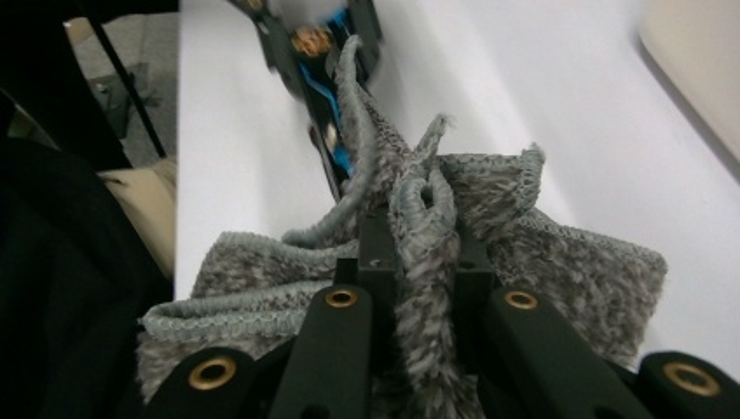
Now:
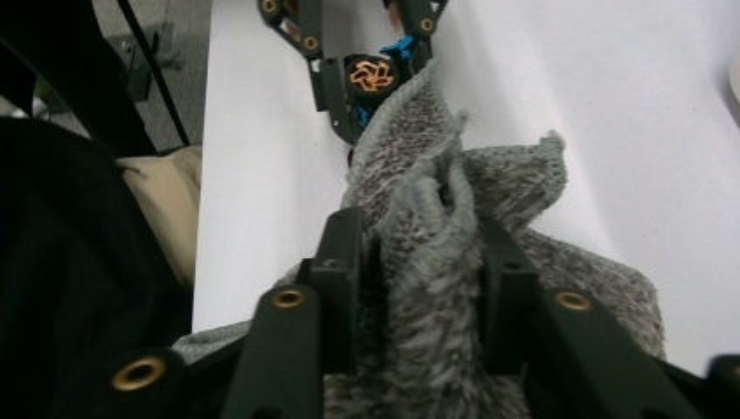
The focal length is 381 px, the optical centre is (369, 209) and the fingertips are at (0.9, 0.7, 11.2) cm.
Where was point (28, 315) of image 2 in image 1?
[17, 309]
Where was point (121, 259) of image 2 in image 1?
[106, 256]
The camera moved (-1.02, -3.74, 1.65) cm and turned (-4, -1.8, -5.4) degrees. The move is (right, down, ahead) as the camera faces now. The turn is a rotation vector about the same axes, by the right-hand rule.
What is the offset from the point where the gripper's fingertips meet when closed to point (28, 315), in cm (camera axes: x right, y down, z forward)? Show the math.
Match in image 1: (17, 309)
Lens distortion: small
With the camera's turn undone = (17, 309) rotated by (4, 1.8, 5.4) degrees = (36, 247)
Disparity in y = 247 - 315 = -68 px
Pixels from centre = 247 - 209 = 38 px
Depth = (focal length * move down - pixels from centre * move ahead) / disparity = (381 * (-3.74) - 38 * 1.65) / (-68) = (-1424.94 - 62.7) / (-68) = -1487.64 / (-68) = 21.9 cm
Right of the camera ~ -19.8 cm
Down from the camera ~ 6.1 cm
From the fingertips = (right, down, depth) - fingertips = (-19.8, 6.1, 21.9) - (0.9, 0.7, 11.2) = (-20.7, 5.4, 10.7) cm
Is that point where the fingertips would close? no
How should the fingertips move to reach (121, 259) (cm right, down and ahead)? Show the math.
Match in image 1: (106, 256)
Lens distortion: small
With the camera's turn undone = (106, 256) rotated by (4, 1.8, 5.4) degrees = (122, 205)
Disparity in y = 205 - 259 = -54 px
Pixels from centre = 205 - 209 = -4 px
Depth = (focal length * move down - pixels from centre * move ahead) / disparity = (381 * (-3.74) - (-4) * 1.65) / (-54) = (-1424.94 - (-6.6)) / (-54) = -1418.34 / (-54) = 26.3 cm
Right of the camera ~ -17.3 cm
Down from the camera ~ 3.5 cm
From the fingertips = (right, down, depth) - fingertips = (-17.3, 3.5, 26.3) - (0.9, 0.7, 11.2) = (-18.2, 2.8, 15.1) cm
Is that point where the fingertips would close? no
